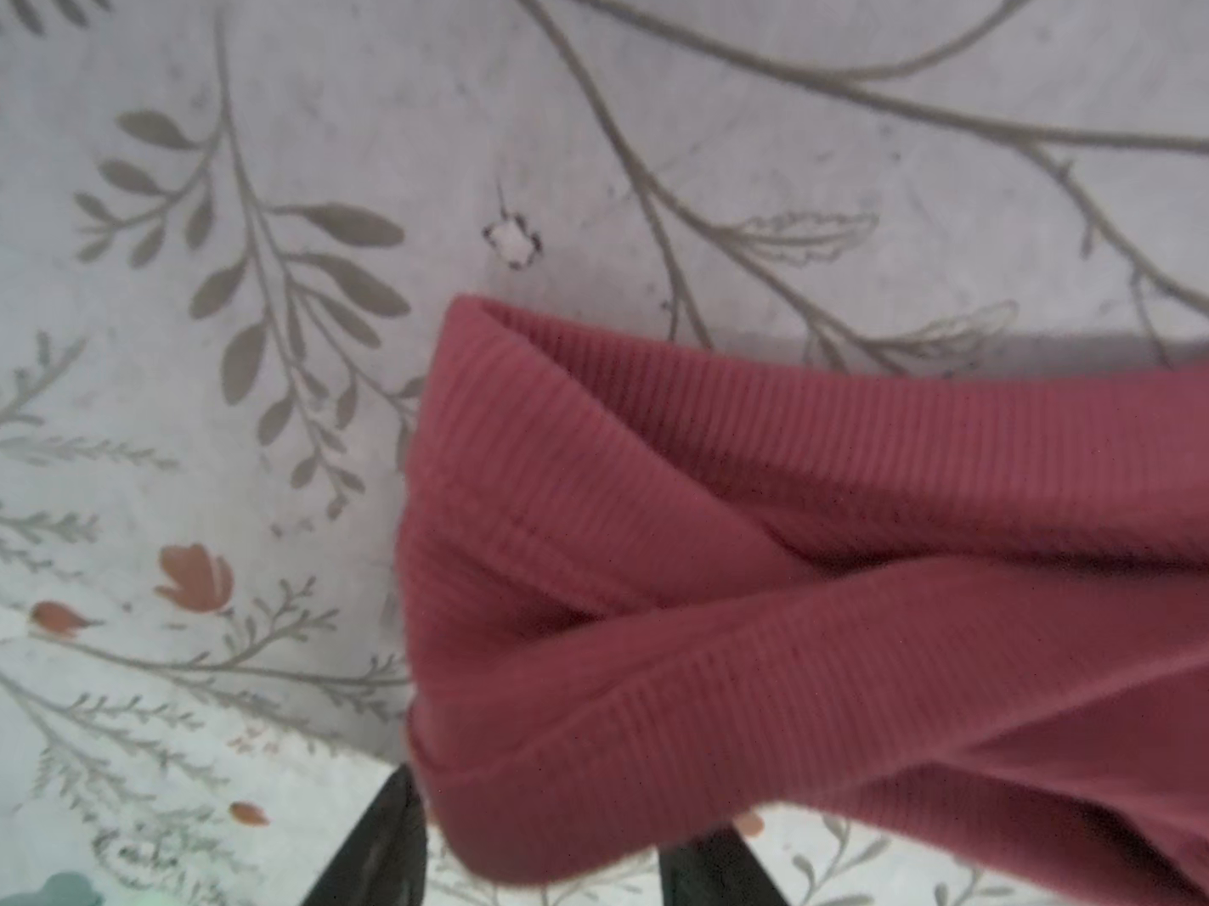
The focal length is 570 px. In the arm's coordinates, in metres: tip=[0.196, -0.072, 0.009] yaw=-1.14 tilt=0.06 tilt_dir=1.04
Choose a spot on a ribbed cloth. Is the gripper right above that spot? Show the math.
Ribbed cloth: at (1023, 621)
Spot straight below the gripper: (549, 775)
Offset right in the picture ≈ 0.056 m
Offset up in the picture ≈ 0.043 m
Picture right, in the arm's axes = (cos(yaw), sin(yaw)) = (cos(-1.14), sin(-1.14)) = (0.418, -0.909)
Picture up, in the arm's axes = (-sin(yaw), cos(yaw)) = (0.909, 0.418)
Move = offset right * picture right + offset up * picture up = 0.056 * (0.418, -0.909) + 0.043 * (0.909, 0.418) = (0.062, -0.033) m
Target = tip + move = (0.196, -0.072) + (0.062, -0.033) = (0.258, -0.105) m
Distance to move = sqrt(0.062^2 + (-0.033)^2) = 0.070 m
Lined up (within 0.02 m)? 0.070 >= 0.02, so no
